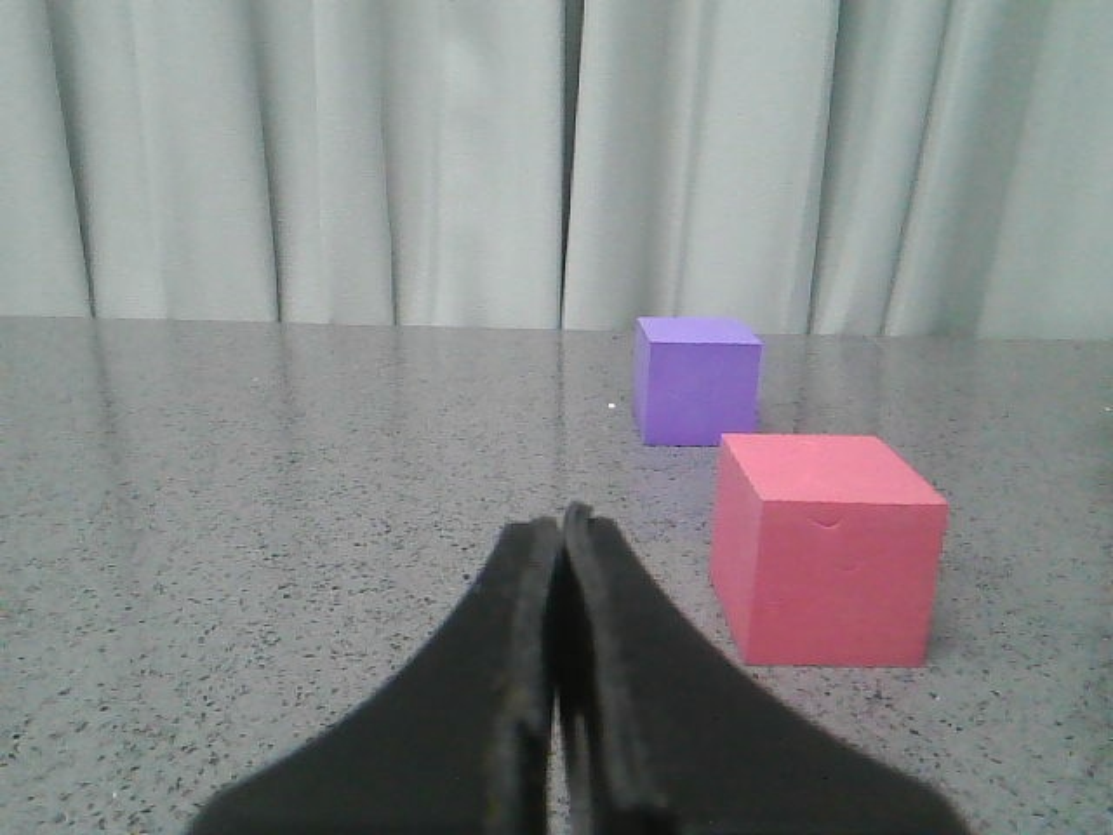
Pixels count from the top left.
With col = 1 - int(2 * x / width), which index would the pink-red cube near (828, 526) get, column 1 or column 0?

column 0

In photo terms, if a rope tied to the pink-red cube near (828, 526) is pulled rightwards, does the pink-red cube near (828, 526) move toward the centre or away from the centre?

away from the centre

